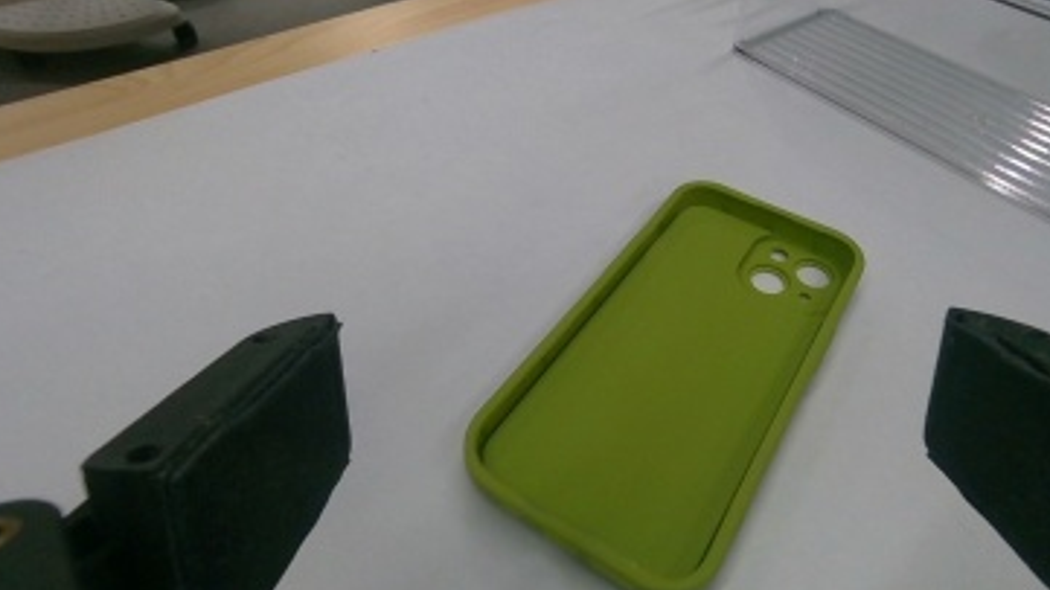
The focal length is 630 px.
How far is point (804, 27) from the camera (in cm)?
37.4
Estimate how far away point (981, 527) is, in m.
0.174
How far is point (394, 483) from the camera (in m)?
0.179
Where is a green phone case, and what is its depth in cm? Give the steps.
Location: (673, 379)
Opposite edges: (560, 325), (781, 435)
Apparent size = sqrt((781 - 560)^2 + (435 - 325)^2) = 247 px
True size ≈ 7.7 cm
Distance from the camera = focal length * true size / apparent size = 630 * 7.7 / 247 = 19.6 cm
